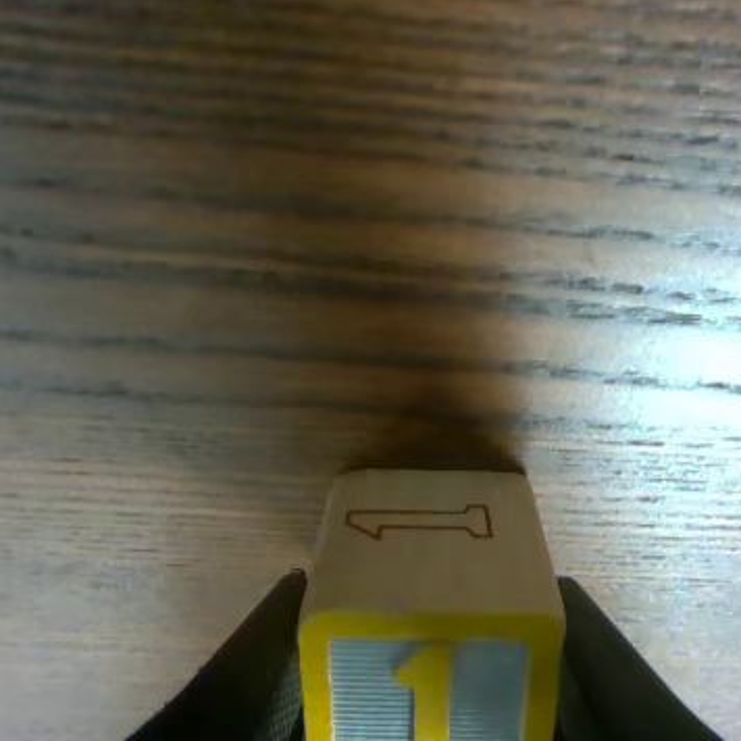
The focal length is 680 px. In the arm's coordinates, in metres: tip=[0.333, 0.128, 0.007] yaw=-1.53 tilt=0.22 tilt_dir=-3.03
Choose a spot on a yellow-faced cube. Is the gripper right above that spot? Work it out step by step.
Yellow-faced cube: at (429, 619)
Going straight down, the gripper lands at: (425, 516)
Gap right in the picture ≈ 0.001 m
Gap up in the picture ≈ 0.019 m (as if seen from straight overhead; perspective puts the point's pixel below the landing spot)
Picture right, in the arm's axes = (cos(yaw), sin(yaw)) = (cos(-1.53), sin(-1.53)) = (0.041, -0.999)
Picture up, in the arm's axes = (-sin(yaw), cos(yaw)) = (0.999, 0.041)
Move = gap right × picture right + gap up × picture up = 0.001 × (0.041, -0.999) + 0.019 × (0.999, 0.041) = (0.019, 0.000) m
New position = tip + move = (0.333, 0.128) + (0.019, 0.000) = (0.352, 0.128) m
Distance to move = √(0.019² + 0.000²) = 0.019 m
Lined up (within 0.02 m)? 0.019 < 0.02, so yes
